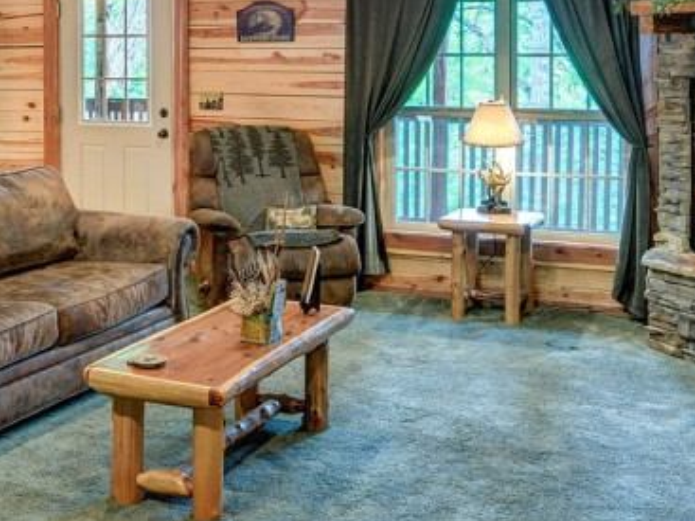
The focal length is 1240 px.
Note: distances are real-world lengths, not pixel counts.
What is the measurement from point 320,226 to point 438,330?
34.4 inches

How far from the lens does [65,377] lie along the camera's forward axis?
463cm

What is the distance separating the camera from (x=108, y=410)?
188 inches

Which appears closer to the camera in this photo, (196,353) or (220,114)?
(196,353)

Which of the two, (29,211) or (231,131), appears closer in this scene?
(29,211)

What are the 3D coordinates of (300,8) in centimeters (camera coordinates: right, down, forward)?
(-29, -150, 742)

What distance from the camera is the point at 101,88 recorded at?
8062 mm

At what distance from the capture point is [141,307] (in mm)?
5140

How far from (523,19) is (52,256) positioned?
10.4 ft

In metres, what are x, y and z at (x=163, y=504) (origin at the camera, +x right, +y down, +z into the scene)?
(-0.56, 0.75, 3.75)

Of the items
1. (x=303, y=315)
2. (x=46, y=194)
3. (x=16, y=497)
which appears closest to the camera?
(x=16, y=497)

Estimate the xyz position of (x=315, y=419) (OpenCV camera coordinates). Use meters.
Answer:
(-0.12, 0.59, 4.56)

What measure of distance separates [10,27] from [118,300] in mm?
3996

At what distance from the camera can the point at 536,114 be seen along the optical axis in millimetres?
7122

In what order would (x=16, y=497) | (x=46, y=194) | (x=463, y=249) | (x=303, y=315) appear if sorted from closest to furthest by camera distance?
(x=16, y=497), (x=303, y=315), (x=46, y=194), (x=463, y=249)

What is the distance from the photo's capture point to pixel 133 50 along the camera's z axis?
7947 mm

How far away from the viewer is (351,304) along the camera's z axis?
6.66m

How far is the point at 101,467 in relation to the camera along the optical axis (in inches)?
161

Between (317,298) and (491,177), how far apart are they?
2493 mm

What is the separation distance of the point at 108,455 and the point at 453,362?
2000 millimetres

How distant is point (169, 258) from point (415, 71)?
2.36 metres

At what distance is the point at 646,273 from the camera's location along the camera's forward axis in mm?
6437
